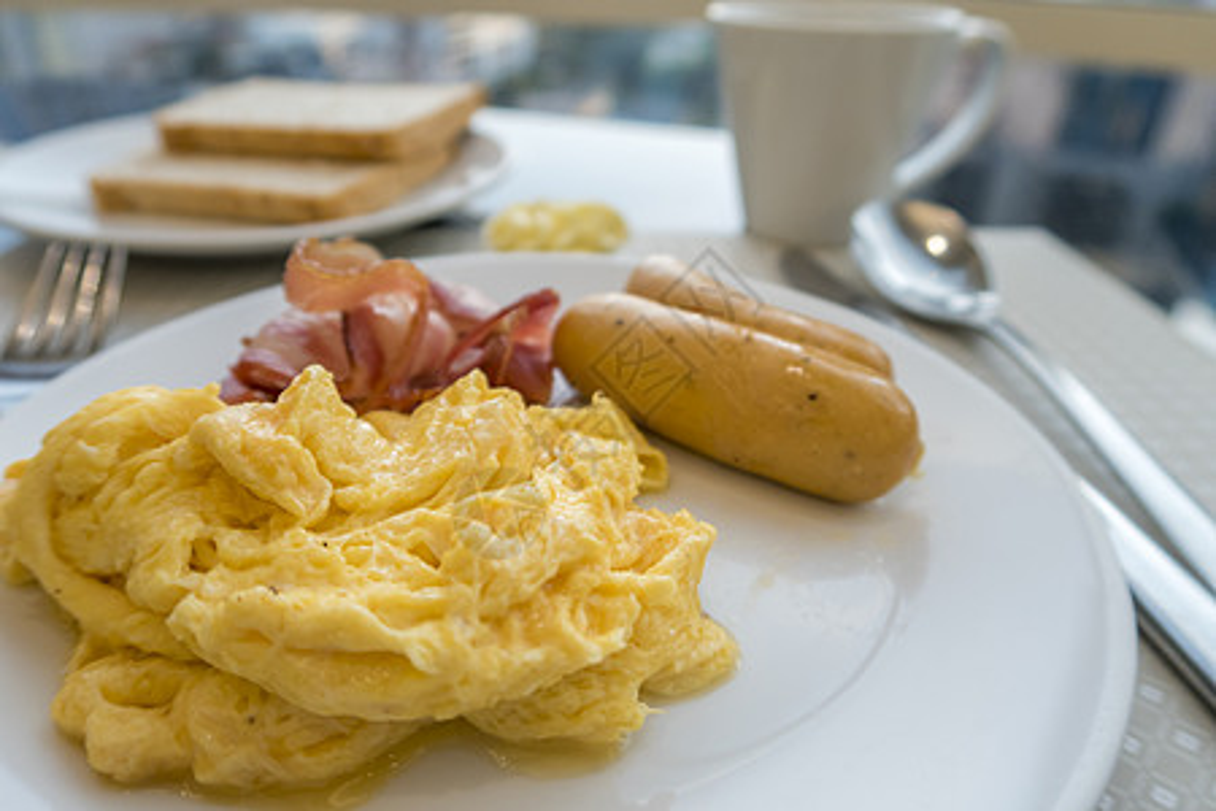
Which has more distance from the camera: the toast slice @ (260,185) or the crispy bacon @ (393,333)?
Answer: The toast slice
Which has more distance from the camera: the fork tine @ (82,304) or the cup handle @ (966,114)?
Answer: The cup handle
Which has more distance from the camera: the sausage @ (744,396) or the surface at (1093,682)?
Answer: The sausage @ (744,396)
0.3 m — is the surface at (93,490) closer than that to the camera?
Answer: Yep
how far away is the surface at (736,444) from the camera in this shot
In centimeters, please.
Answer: 25.9 cm
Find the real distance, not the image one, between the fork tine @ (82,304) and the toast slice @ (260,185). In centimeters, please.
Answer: 7.8 cm
